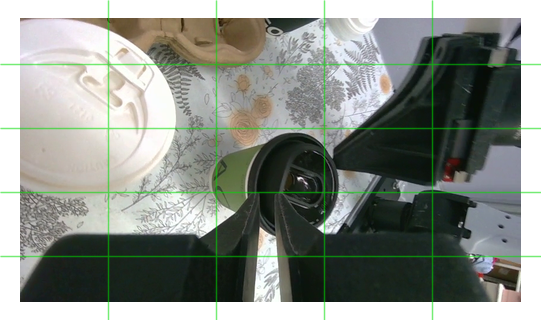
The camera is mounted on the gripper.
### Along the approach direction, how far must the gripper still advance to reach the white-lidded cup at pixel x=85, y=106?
0.019 m

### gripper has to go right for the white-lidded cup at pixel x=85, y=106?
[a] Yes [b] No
b

